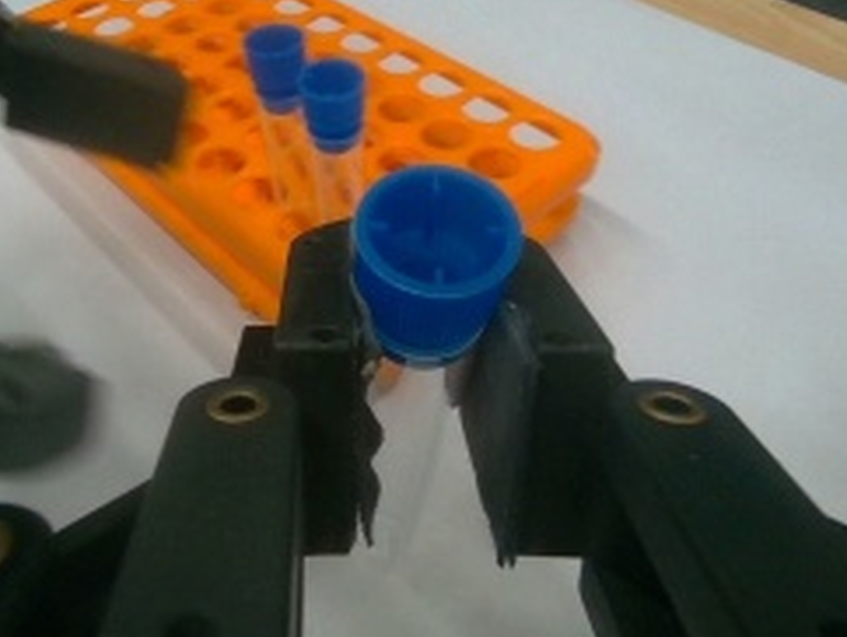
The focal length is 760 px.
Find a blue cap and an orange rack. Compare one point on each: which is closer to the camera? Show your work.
Blue cap: pixel (334, 82), depth ~ 17.9 cm
Orange rack: pixel (180, 8), depth ~ 34.7 cm
Depths: 17.9 < 34.7
Closer to the camera: blue cap
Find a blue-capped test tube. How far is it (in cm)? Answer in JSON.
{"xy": [271, 43], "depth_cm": 19.2}
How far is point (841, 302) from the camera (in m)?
0.27
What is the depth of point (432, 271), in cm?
7.9
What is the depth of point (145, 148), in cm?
16.7
